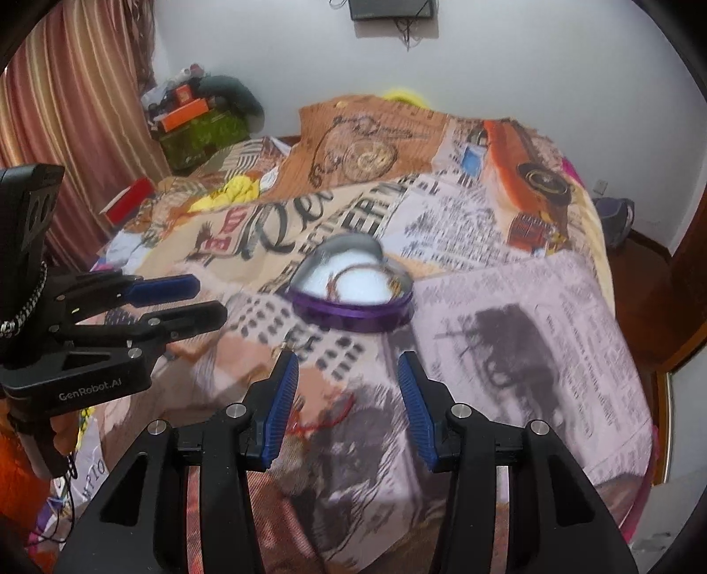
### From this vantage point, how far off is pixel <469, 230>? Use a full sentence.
From the lens, pixel <469, 230> is about 29 cm away.

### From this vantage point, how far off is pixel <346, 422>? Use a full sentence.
From the lens, pixel <346, 422> is about 16 cm away.

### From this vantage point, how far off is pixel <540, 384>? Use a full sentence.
From the lens, pixel <540, 384> is about 16 cm away.

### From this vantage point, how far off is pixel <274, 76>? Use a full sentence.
From the lens, pixel <274, 76> is about 121 cm away.

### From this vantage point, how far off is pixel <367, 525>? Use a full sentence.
From the lens, pixel <367, 525> is about 10 cm away.

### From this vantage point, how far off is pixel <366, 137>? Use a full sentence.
From the lens, pixel <366, 137> is about 58 cm away.

